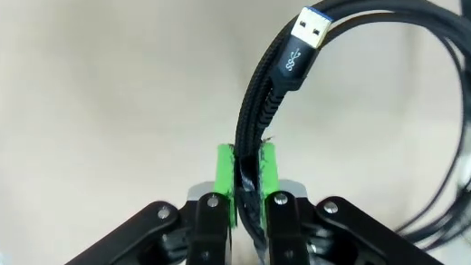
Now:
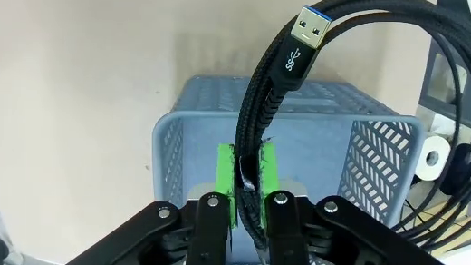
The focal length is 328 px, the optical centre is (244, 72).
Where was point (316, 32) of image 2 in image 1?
moved
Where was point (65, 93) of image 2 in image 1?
out of view
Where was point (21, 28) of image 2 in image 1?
[48, 248]
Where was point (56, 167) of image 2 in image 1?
out of view
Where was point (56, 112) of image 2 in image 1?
out of view
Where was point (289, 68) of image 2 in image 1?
moved
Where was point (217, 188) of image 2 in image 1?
on the gripper
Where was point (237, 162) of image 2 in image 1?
on the gripper
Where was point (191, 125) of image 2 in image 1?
out of view
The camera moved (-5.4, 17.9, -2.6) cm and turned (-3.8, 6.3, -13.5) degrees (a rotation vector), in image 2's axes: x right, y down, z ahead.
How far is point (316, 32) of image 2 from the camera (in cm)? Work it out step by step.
Match in image 1: it moved, so can't triangulate
Depth by eye ≈ 11.6 cm
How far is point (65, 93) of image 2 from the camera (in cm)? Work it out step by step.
Match in image 1: out of view, so can't triangulate
Depth by eye ≈ 34.1 cm
